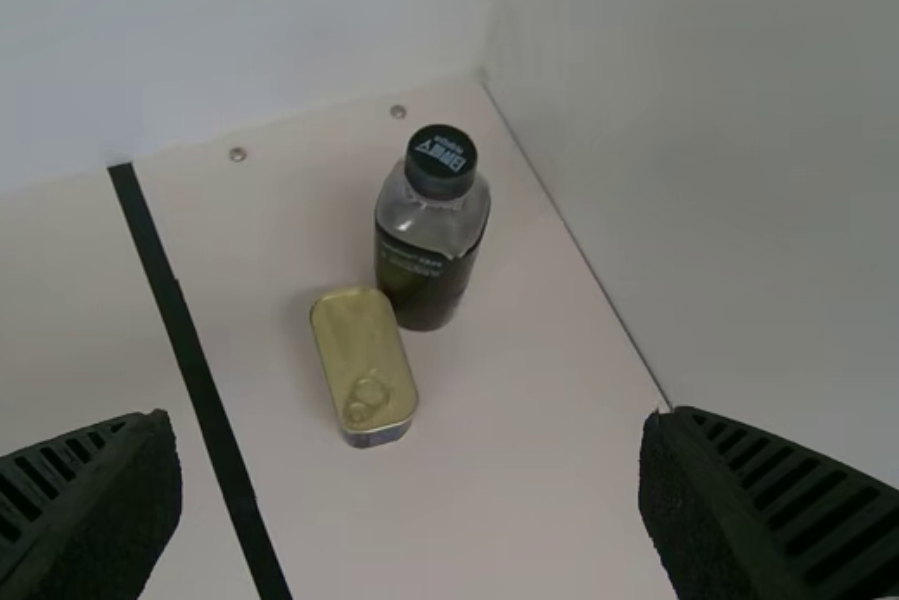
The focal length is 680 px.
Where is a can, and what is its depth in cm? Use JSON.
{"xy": [357, 332], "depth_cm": 45.0}
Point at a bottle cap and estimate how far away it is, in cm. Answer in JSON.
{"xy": [441, 161], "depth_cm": 36.6}
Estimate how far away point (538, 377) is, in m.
0.508
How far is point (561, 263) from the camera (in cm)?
54.8
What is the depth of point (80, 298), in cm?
48.4
